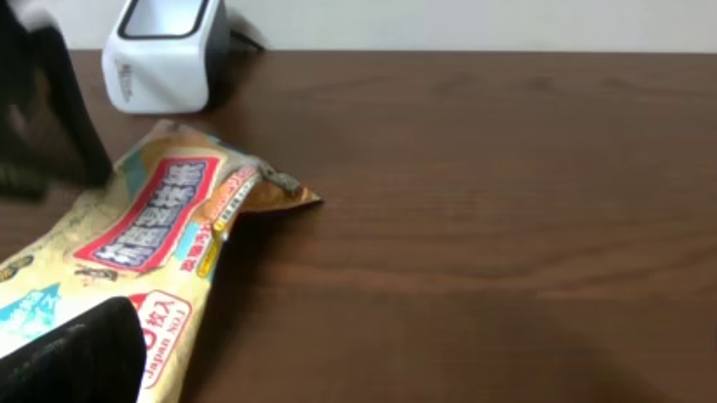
Operator: Is the packet within a radius of 6 in around the gripper fingertips?
Robot: No
